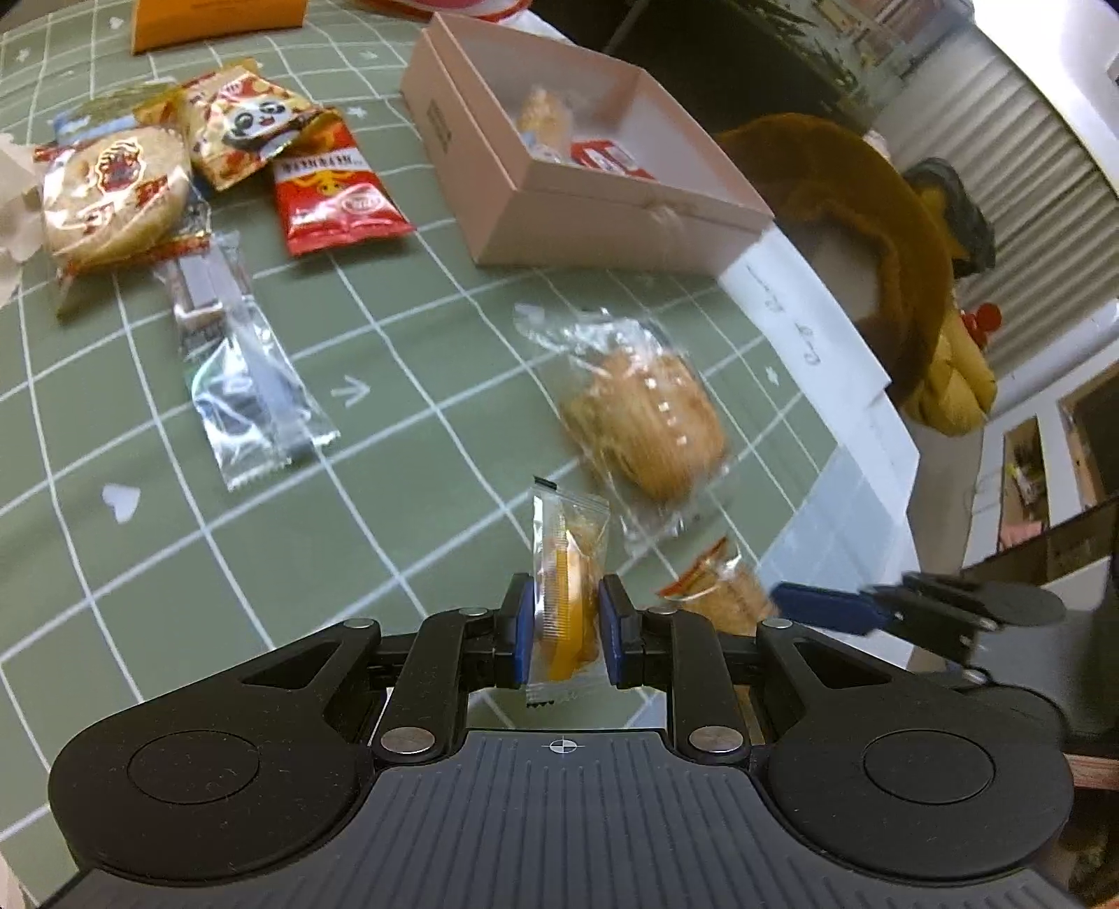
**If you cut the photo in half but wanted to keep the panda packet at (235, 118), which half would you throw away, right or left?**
right

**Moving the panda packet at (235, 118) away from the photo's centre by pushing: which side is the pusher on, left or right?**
right

